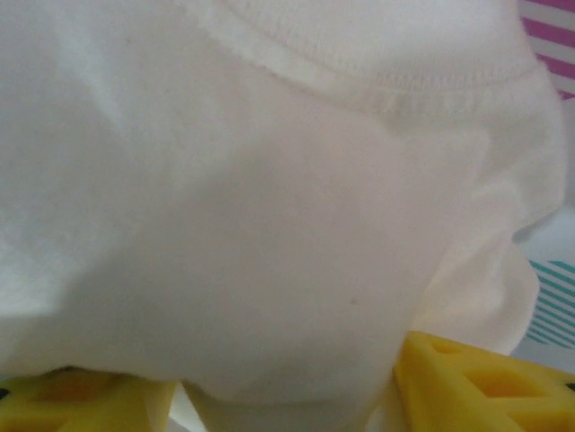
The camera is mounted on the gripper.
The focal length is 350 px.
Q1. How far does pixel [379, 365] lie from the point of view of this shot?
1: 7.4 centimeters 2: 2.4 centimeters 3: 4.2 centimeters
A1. 1: 7.4 centimeters

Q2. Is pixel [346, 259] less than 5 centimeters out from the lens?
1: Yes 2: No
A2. 2: No

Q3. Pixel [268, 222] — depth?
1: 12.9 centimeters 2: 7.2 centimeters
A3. 2: 7.2 centimeters

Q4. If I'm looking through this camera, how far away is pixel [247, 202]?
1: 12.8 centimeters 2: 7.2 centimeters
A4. 2: 7.2 centimeters

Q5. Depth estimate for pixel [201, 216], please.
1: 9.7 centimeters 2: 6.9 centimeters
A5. 2: 6.9 centimeters

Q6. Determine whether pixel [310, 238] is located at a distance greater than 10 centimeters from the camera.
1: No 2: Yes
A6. 1: No

